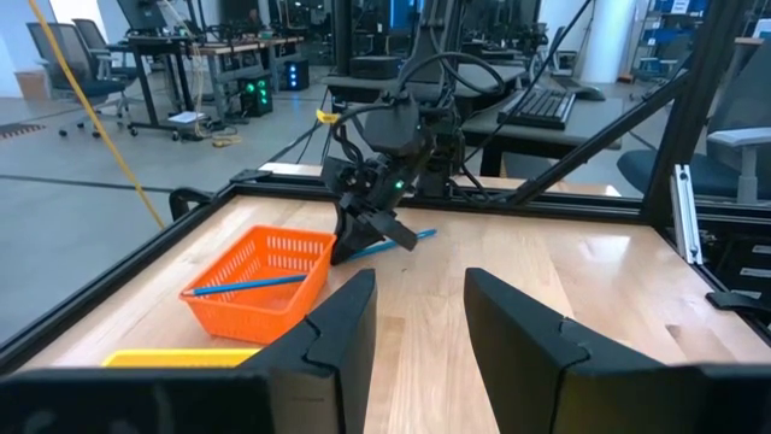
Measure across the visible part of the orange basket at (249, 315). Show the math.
True size: about 16.5 cm
Edges: (210, 333), (321, 233)
Size in the image = sqrt((321 - 210)^2 + (333 - 233)^2) = 149 px
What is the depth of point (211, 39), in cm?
427.2
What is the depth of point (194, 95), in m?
4.477
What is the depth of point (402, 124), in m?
0.428
